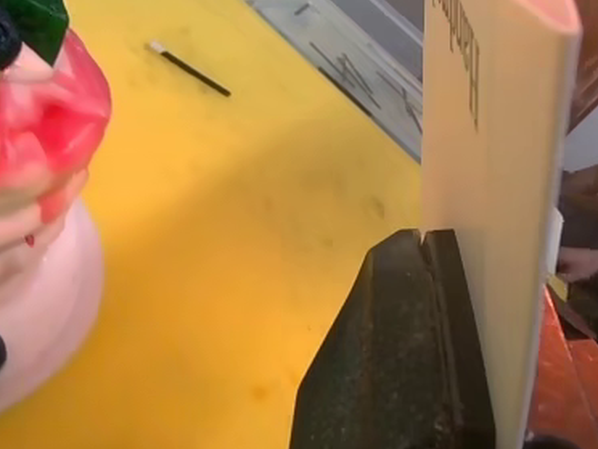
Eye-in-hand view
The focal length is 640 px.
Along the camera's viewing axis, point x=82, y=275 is 18.9 centimetres out.
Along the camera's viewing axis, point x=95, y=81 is 16.0 centimetres out.
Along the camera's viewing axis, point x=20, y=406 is 16.4 centimetres out.
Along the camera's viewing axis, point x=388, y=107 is 48.0 centimetres out.
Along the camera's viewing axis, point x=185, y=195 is 26.5 centimetres out.
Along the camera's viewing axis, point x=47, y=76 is 14.1 centimetres out.
